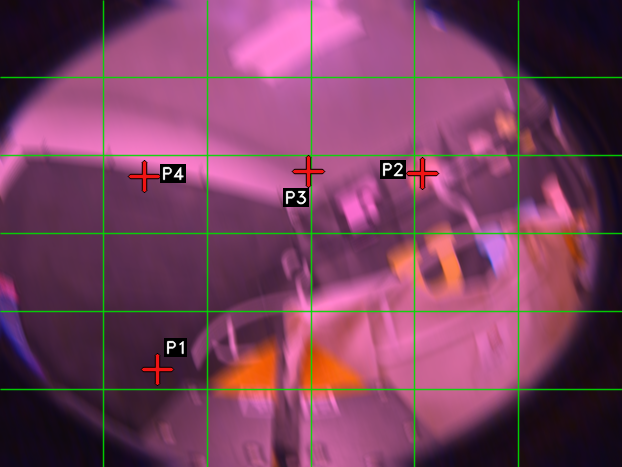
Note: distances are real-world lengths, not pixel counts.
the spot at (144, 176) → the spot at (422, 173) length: 151.5 centimetres
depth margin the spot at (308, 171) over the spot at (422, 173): 171.4 centimetres
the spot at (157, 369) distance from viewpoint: 43.3 centimetres
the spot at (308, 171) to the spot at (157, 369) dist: 273.7 centimetres
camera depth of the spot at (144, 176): 83.2 centimetres
